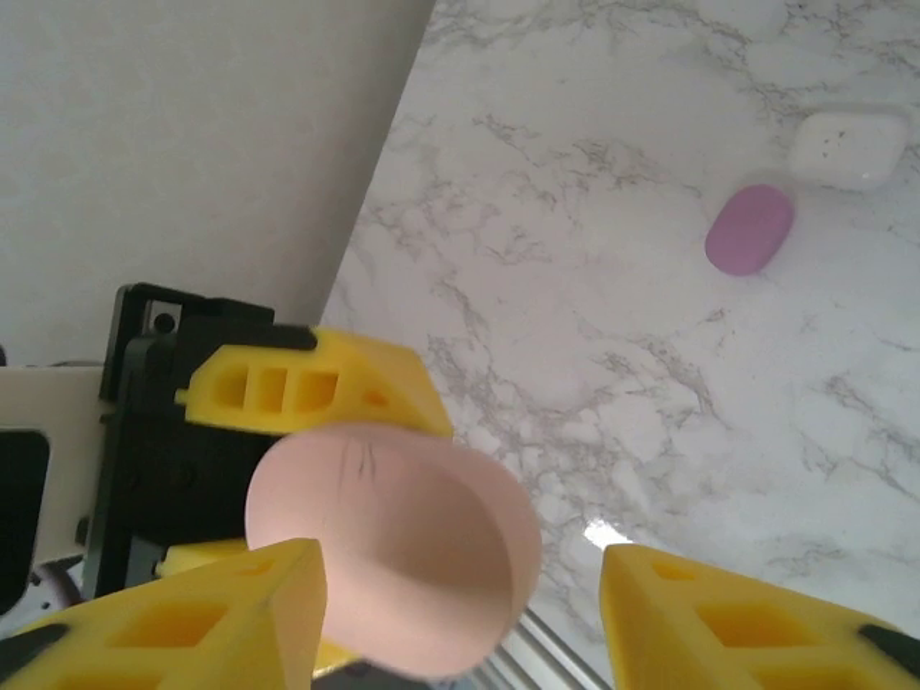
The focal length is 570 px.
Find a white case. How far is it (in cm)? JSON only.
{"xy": [850, 150], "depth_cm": 33.4}
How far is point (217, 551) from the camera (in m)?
0.133
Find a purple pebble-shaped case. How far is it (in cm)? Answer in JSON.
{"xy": [749, 229], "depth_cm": 36.2}
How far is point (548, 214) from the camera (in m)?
0.508
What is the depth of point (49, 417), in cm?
14.3
